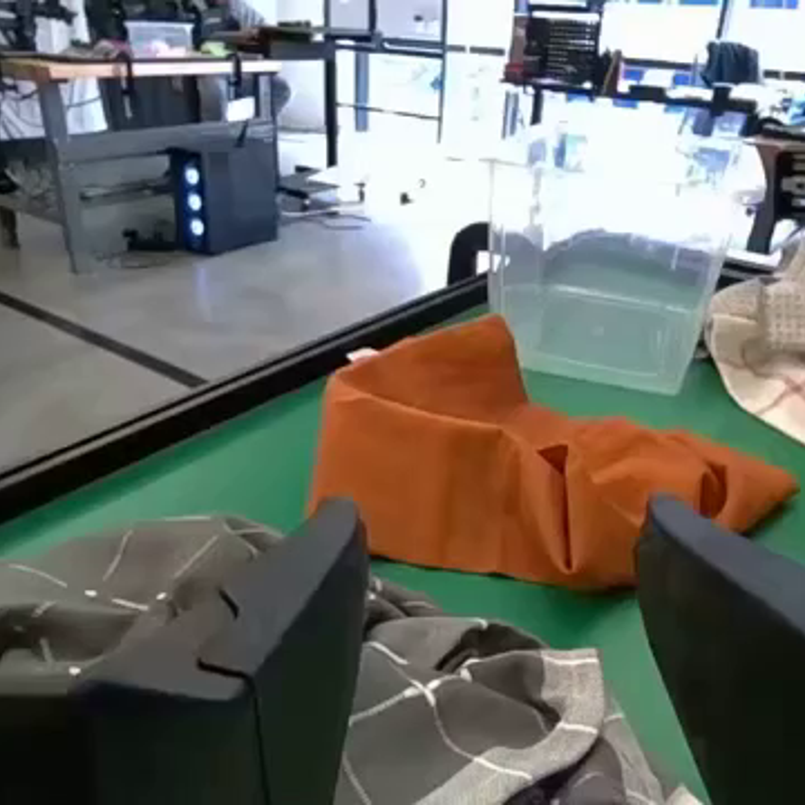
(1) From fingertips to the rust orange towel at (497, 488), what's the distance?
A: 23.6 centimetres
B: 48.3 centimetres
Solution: A
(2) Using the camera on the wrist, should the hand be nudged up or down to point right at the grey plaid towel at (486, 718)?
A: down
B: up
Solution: A
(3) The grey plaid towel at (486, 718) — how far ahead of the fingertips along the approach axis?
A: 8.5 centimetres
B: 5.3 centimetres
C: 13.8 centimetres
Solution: A
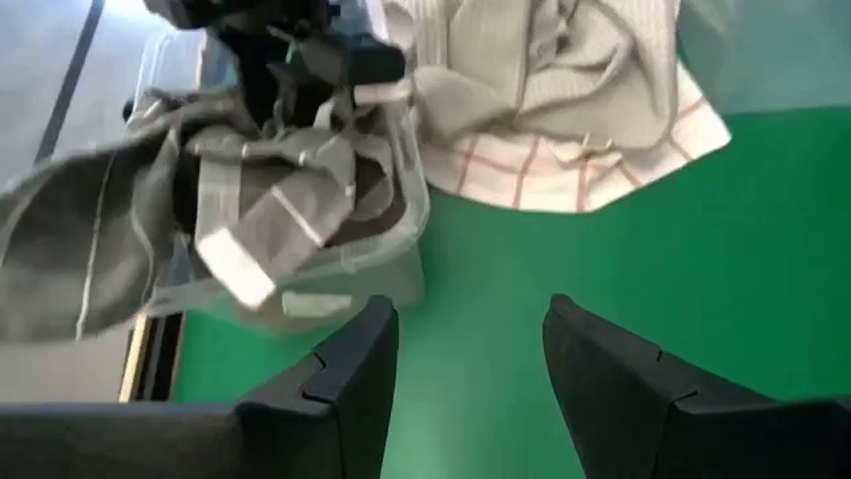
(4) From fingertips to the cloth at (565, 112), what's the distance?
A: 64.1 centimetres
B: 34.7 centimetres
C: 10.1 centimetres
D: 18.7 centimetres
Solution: B
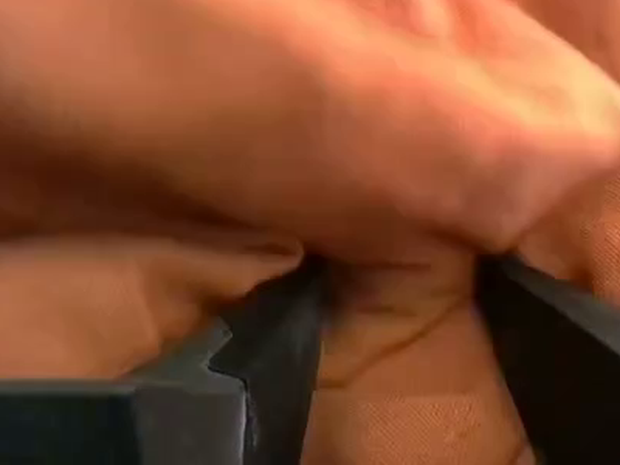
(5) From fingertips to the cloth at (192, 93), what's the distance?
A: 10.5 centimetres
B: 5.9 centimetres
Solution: B
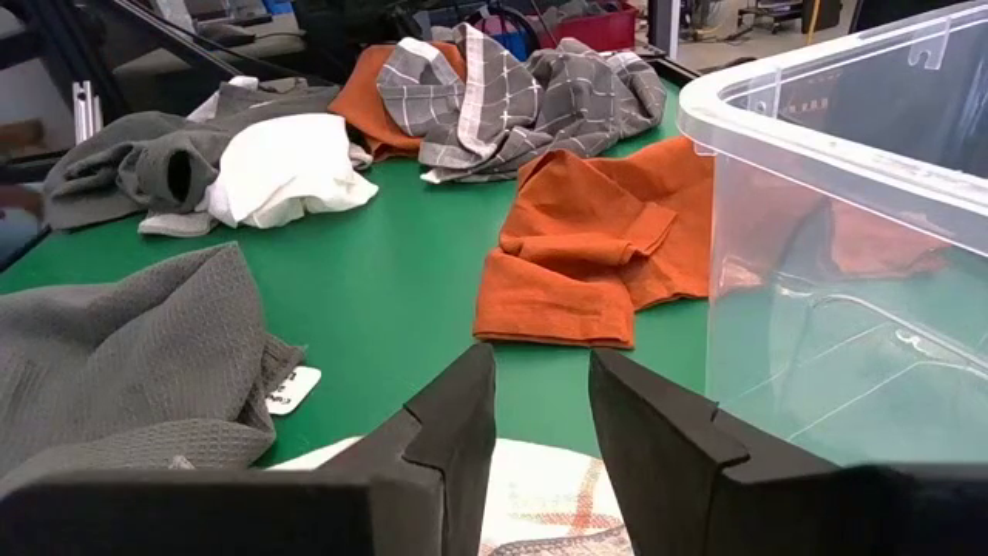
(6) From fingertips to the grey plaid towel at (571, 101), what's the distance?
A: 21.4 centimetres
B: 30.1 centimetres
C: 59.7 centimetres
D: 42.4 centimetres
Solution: D
